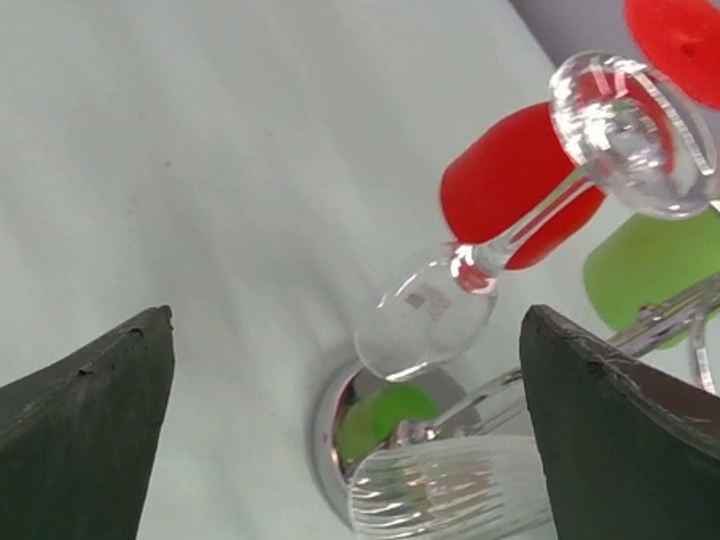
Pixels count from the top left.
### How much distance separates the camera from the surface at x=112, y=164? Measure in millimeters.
525

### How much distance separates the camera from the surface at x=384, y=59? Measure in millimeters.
742

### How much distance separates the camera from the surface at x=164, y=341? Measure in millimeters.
144

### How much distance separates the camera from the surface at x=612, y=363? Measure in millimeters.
107

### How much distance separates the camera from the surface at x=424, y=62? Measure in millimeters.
774

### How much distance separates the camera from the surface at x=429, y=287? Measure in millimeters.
316

